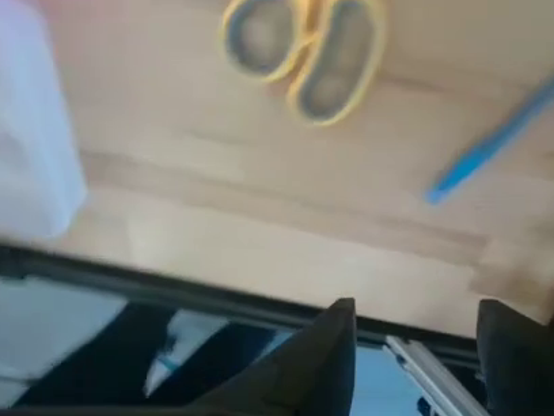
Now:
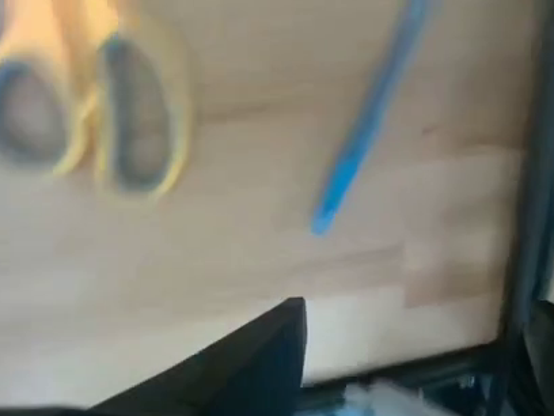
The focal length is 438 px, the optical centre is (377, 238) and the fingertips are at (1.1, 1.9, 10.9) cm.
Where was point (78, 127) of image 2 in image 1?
[295, 52]
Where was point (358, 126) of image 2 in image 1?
[500, 128]
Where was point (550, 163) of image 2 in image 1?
out of view
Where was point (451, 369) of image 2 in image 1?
[468, 354]
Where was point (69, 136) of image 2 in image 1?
[286, 56]
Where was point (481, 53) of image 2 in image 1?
out of view
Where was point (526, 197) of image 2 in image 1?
out of view
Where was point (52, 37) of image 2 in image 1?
out of view
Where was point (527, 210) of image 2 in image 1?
out of view
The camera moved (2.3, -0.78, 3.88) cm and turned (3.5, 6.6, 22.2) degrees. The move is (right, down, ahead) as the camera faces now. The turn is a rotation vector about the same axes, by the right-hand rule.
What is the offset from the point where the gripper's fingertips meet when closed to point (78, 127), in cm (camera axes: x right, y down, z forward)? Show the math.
Same point in image 1: (295, 52)
Lens distortion: small
Without the rotation = (295, 52) rotated by (-3.5, -6.6, -22.2) degrees = (184, 131)
Shift in x = 184 - 78 = 106 px
Pixels from centre = 184 - 377 = -193 px
Depth = (focal length * move right - pixels from centre * move ahead) / shift = (438 * 2.3 - (-193) * 3.88) / 106 = (1007.4 - (-748.84)) / 106 = 1756.24 / 106 = 16.6 cm
Right of the camera ≈ -11.5 cm
Down from the camera ≈ -4.3 cm
Offset = (right, down, depth) - fingertips = (-11.5, -4.3, 16.6) - (1.1, 1.9, 10.9) = (-12.6, -6.2, 5.7) cm
Between the fingers? no
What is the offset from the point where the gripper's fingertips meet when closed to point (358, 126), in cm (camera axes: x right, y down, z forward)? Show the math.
Same point in image 1: (500, 128)
Lens distortion: small
Without the rotation = (500, 128) rotated by (-3.5, -6.6, -22.2) degrees = (403, 130)
Shift in x = 403 - 358 = 45 px
Pixels from centre = 403 - 377 = 26 px
Depth = (focal length * move right - pixels from centre * move ahead) / shift = (438 * 2.3 - 26 * 3.88) / 45 = (1007.4 - 100.88) / 45 = 906.52 / 45 = 20.1 cm
Right of the camera = (x - centre x) * depth / focal length = (358 - 377) * 20.1 / 438 = -0.9 cm
Down from the camera = (y - centre y) * depth / focal length = (126 - 238) * 20.1 / 438 = -5.1 cm
Offset = (right, down, depth) - fingertips = (-0.9, -5.1, 20.1) - (1.1, 1.9, 10.9) = (-2.0, -7.0, 9.2) cm
Between the fingers? no
